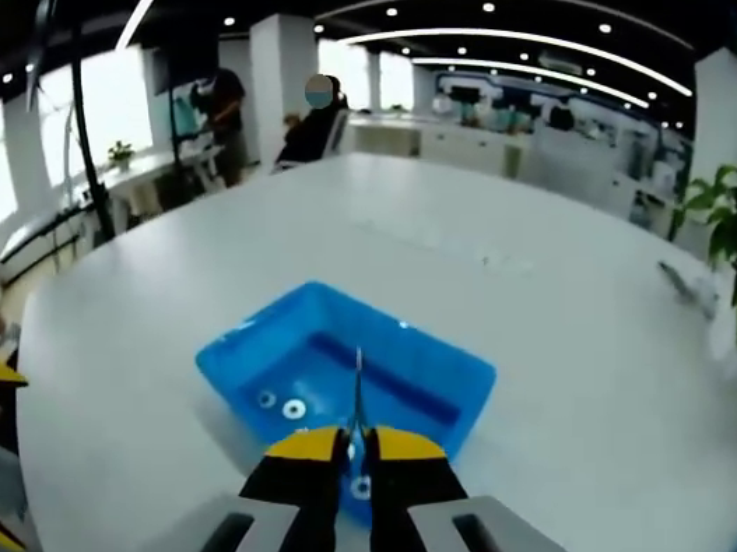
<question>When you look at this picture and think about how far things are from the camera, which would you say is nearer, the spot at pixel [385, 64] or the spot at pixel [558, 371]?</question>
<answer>spot at pixel [558, 371]</answer>
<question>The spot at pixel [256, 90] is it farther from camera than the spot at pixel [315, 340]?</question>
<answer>Yes.</answer>
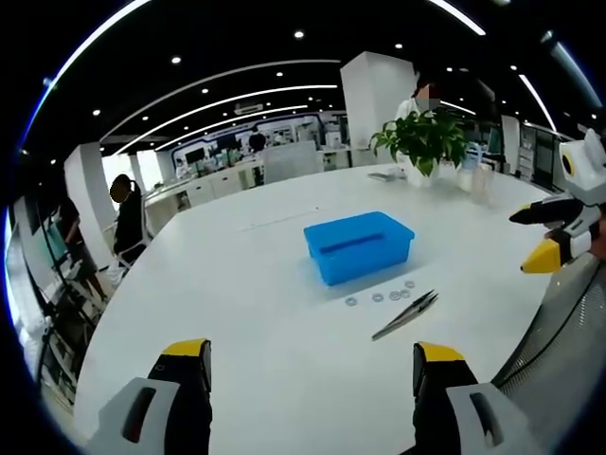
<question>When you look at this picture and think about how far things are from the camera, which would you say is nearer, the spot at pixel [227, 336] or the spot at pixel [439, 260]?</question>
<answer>spot at pixel [227, 336]</answer>
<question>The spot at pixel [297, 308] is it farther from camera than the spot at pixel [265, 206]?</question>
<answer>No.</answer>
